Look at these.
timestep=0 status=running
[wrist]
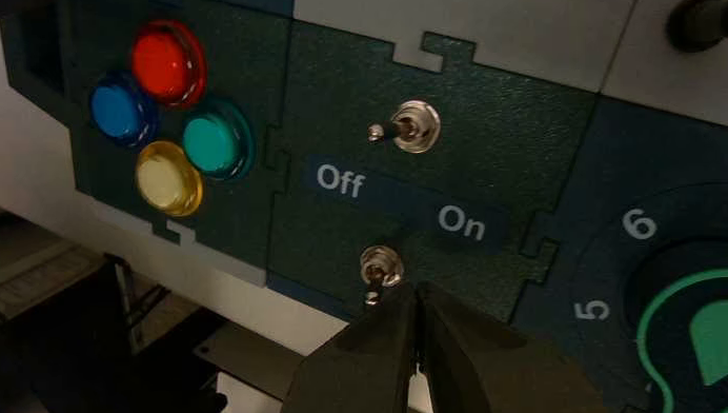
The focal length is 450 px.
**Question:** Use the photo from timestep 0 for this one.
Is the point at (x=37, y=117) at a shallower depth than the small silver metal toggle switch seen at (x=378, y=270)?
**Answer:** Nope.

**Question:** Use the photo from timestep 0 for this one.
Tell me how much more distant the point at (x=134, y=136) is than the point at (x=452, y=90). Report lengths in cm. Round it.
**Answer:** Approximately 5 cm.

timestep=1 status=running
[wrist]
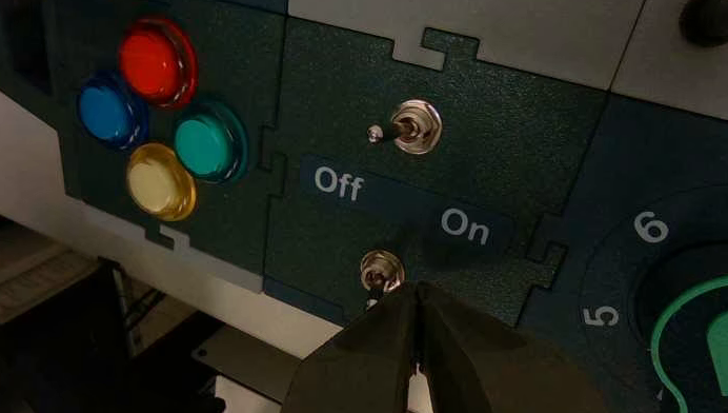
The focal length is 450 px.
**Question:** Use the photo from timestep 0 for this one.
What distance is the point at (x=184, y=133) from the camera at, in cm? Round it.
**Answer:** Approximately 17 cm.

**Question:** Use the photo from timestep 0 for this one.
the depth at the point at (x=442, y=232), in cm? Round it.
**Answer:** Approximately 15 cm.

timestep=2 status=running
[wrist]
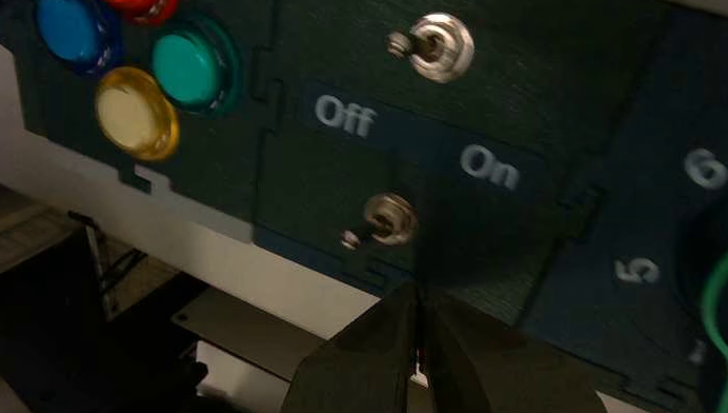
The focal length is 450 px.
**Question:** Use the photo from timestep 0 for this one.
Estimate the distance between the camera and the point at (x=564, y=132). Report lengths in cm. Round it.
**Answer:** Approximately 13 cm.

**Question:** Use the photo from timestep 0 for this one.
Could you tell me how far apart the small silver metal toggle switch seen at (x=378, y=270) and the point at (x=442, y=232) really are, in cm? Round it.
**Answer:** Approximately 3 cm.

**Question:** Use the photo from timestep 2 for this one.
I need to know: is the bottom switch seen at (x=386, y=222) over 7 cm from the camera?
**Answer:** Yep.

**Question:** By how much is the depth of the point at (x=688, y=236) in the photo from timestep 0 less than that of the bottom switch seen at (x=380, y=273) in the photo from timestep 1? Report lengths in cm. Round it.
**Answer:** 4 cm.

